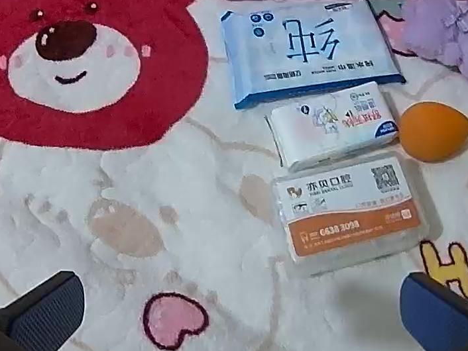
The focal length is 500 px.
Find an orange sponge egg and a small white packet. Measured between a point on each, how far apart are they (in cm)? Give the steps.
Orange sponge egg: at (436, 131), depth ≈ 30.4 cm
Small white packet: at (348, 122), depth ≈ 32.2 cm
Difference across the image ≈ 5.6 cm
Depth difference = 32.2 - 30.4 = 1.8 cm
Total distance = sqrt(difference across the image^2 + depth difference^2) = sqrt(5.6^2 + 1.8^2) = 5.9 cm
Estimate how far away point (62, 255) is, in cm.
30.3
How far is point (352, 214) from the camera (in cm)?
28.3
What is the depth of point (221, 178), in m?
0.327
